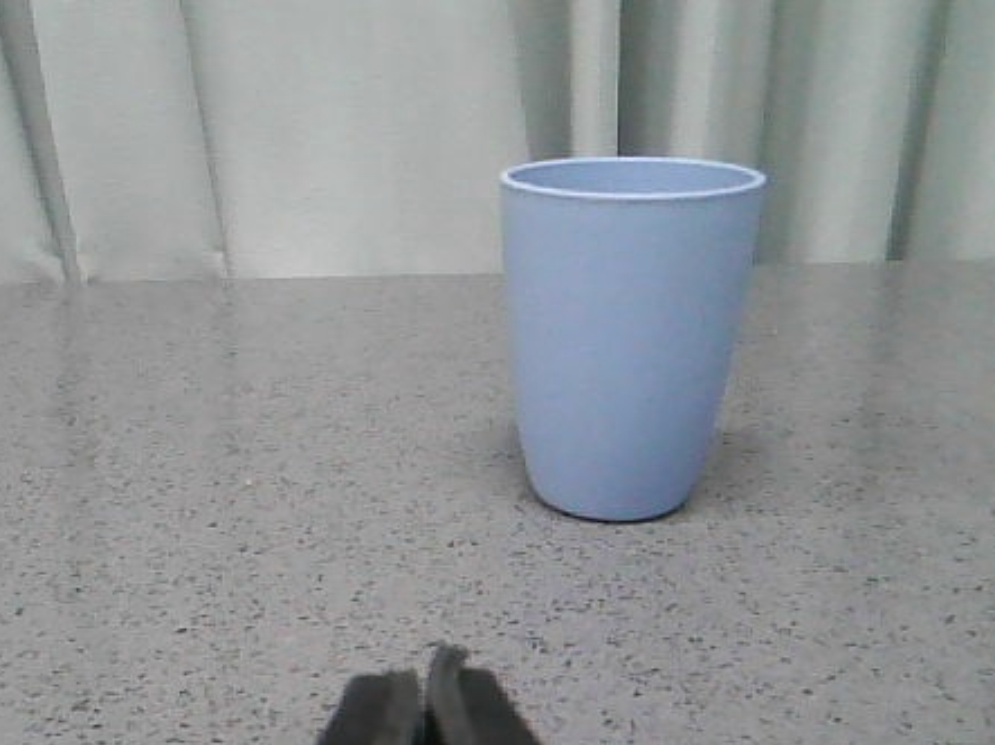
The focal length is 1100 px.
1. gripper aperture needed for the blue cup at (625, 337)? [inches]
roughly 2.7 in
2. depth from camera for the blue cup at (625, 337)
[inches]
roughly 12.5 in
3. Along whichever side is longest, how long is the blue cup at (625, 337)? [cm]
roughly 12.1 cm
